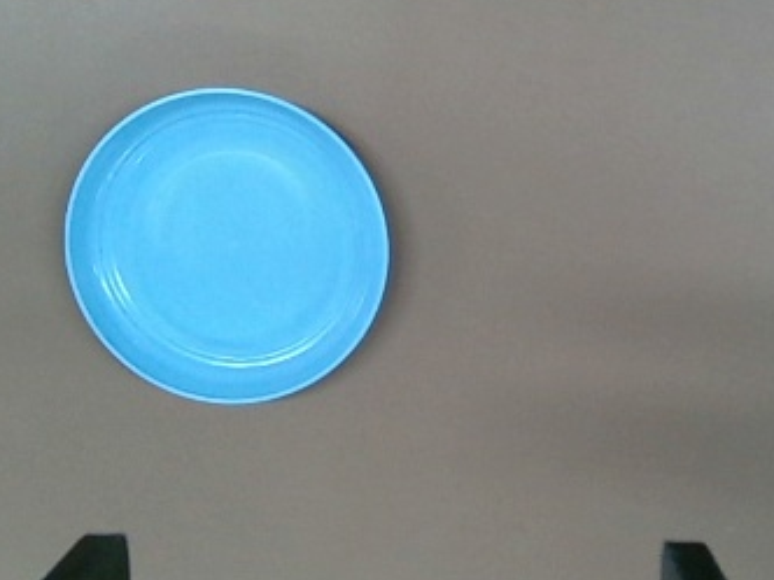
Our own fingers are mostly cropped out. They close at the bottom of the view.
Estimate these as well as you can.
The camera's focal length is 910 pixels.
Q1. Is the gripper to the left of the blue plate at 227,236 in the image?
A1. No

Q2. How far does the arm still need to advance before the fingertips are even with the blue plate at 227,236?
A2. 410 millimeters forward.

